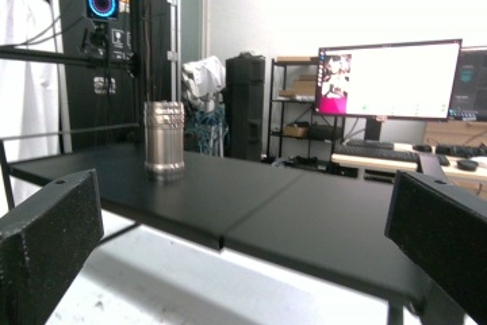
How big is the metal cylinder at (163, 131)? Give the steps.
Real size ≈ 7.9 cm
Edges: (163, 101), (165, 180)
Apparent size = √((165 − 163)² + (180 − 101)²) = 79 px
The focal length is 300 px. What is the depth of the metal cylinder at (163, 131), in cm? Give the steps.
Distance from the camera = focal length × real size / apparent size = 300 × 7.9 / 79 = 30.0 cm
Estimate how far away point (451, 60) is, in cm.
127.3
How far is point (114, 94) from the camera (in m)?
2.049
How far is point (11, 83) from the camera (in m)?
1.538
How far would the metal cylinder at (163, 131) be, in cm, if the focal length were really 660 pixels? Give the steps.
Distance from the camera = focal length × real size / apparent size = 660 × 7.9 / 79 = 66.0 cm
